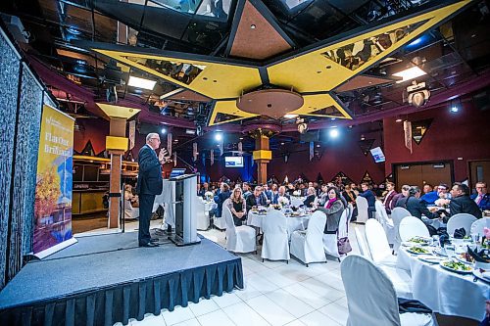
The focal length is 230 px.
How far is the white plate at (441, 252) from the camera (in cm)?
238.2
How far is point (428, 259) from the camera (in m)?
2.16
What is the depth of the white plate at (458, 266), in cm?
187.7
